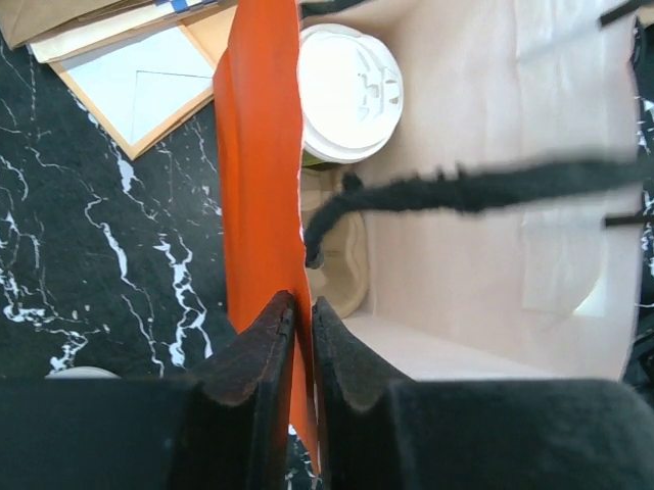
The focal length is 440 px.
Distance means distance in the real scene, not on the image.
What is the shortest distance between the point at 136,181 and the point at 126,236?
1.90 inches

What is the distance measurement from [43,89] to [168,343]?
24.0 cm

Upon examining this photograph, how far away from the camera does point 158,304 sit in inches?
14.91

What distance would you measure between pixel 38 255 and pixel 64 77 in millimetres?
151

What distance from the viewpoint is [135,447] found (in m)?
0.03

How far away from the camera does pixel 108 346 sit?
371 mm

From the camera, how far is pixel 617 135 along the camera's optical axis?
245mm

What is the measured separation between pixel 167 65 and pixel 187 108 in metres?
0.04

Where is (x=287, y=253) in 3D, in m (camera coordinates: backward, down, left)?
(-0.139, 0.003, 0.013)

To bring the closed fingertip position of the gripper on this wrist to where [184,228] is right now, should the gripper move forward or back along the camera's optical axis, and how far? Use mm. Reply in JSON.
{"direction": "forward", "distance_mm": 233}

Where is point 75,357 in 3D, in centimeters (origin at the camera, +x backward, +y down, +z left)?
(-36.6, 9.7, 21.6)

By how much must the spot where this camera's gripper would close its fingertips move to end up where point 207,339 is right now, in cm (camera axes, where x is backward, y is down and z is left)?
(-23.8, 6.5, 9.7)

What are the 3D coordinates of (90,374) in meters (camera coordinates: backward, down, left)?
(-0.358, 0.108, 0.198)

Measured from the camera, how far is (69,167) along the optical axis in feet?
1.19

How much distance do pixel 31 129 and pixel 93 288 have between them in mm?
143

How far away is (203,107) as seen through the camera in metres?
0.38

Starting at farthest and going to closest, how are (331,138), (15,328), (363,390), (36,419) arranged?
(15,328)
(331,138)
(363,390)
(36,419)

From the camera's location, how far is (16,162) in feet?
1.16

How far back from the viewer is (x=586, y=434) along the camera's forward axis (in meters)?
0.03

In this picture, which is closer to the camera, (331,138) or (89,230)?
(331,138)

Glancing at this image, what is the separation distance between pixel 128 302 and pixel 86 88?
18.4cm

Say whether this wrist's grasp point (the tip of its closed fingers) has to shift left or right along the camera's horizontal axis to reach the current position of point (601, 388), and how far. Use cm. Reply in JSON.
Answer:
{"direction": "right", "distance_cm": 3.0}

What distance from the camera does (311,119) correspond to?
27.1 centimetres

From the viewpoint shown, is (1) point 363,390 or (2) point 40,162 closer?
(1) point 363,390

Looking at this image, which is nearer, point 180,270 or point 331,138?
point 331,138

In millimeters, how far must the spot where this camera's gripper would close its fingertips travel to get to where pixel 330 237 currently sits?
246

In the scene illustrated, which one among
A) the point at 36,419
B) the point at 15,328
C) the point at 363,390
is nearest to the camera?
the point at 36,419
